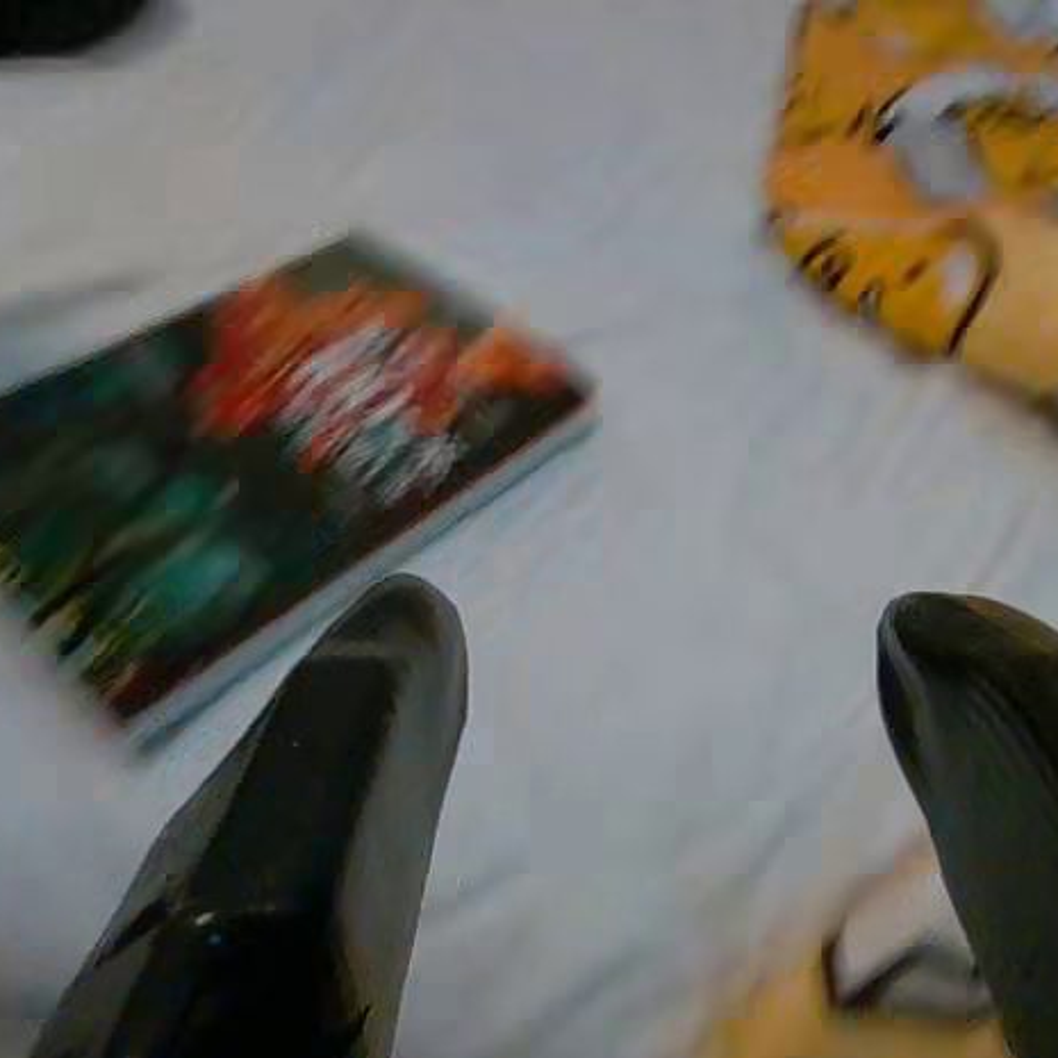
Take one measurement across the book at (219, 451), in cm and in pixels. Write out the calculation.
Actual span ≈ 20.3 cm
Edge pixels: (11, 600), (448, 288)
Apparent span = √((448 - 11)² + (600 - 288)²) = 537 px
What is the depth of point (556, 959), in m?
0.263
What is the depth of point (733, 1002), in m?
0.258
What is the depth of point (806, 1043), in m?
0.246
